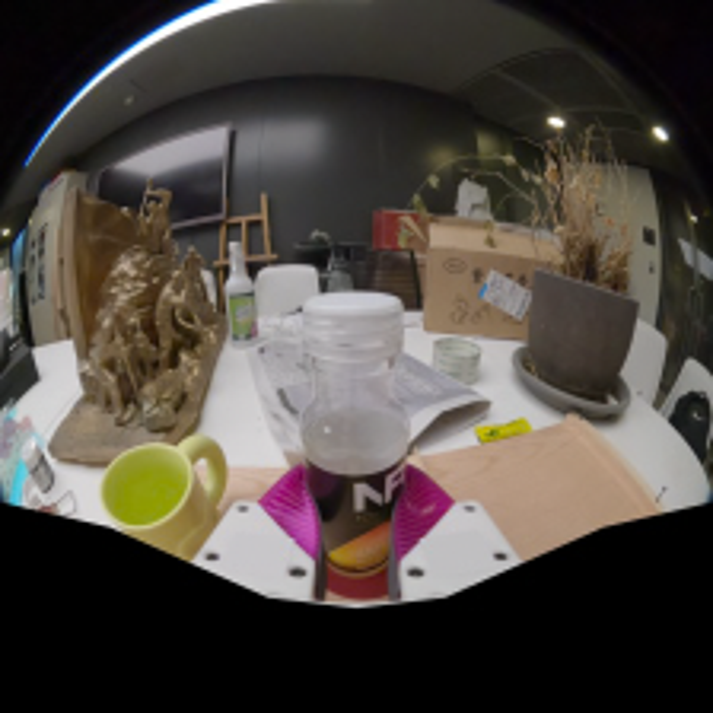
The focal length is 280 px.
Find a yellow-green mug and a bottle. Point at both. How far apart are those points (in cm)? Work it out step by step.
Yellow-green mug: pixel (151, 494), depth ≈ 14.5 cm
Bottle: pixel (354, 431), depth ≈ 9.8 cm
Offset in the image plane ≈ 17.7 cm
Depth offset = 14.5 − 9.8 = 4.7 cm
Distance = √(offset in the image plane² + depth offset²) = √(17.7² + 4.7²) = 18.3 cm
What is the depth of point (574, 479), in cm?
21.8
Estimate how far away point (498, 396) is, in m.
0.40
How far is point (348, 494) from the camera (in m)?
0.10
